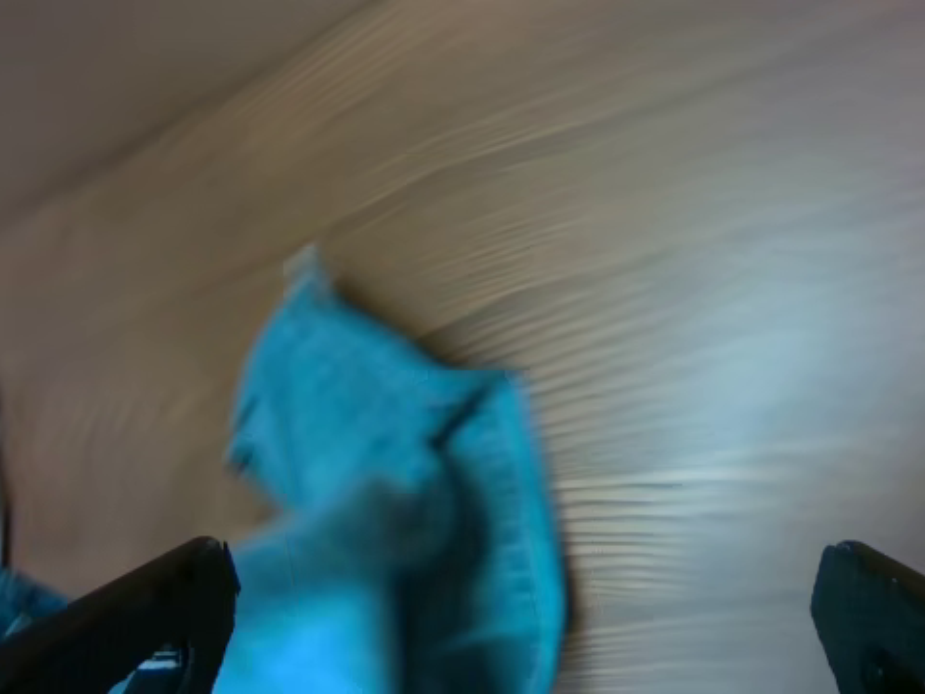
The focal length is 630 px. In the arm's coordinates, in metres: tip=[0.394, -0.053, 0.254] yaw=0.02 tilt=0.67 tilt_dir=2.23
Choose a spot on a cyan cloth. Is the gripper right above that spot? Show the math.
Cyan cloth: at (351, 396)
Going straight down, the gripper lands at: (737, 452)
Offset right in the picture ≈ -0.232 m
Offset up in the picture ≈ 0.030 m
Picture right, in the arm's axes = (cos(yaw), sin(yaw)) = (cos(0.02), sin(0.02)) = (1.000, 0.020)
Picture up, in the arm's axes = (-sin(yaw), cos(yaw)) = (-0.020, 1.000)
Move = offset right · picture right + offset up · picture up = -0.232 · (1.000, 0.020) + 0.030 · (-0.020, 1.000) = (-0.233, 0.025) m
Target = tip + move = (0.394, -0.053) + (-0.233, 0.025) = (0.161, -0.028) m
Length of the move = √((-0.233)² + 0.025²) = 0.234 m
Lined up (within 0.02 m)? 0.234 ≥ 0.02, so no
